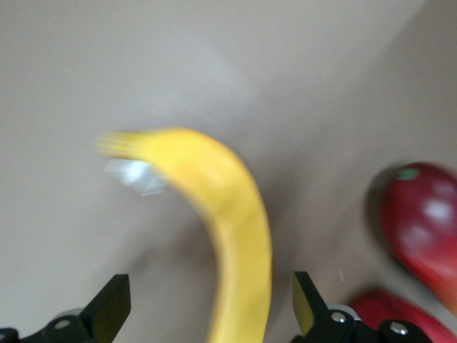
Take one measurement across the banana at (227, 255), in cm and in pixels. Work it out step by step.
Actual size ≈ 14.5 cm
Edges: (158, 131), (266, 324)
Size in the image = √((266 - 158)² + (324 - 131)²) = 221 px
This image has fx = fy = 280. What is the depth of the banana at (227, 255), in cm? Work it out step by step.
Depth = focal length · actual size / size in the image = 280 · 14.5 / 221 = 18.4 cm
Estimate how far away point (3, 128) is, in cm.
18.1
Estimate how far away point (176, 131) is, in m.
0.178
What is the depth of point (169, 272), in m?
0.201
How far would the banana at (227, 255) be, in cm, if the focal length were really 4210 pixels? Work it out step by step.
Depth = focal length · actual size / size in the image = 4210 · 14.5 / 221 = 276.2 cm
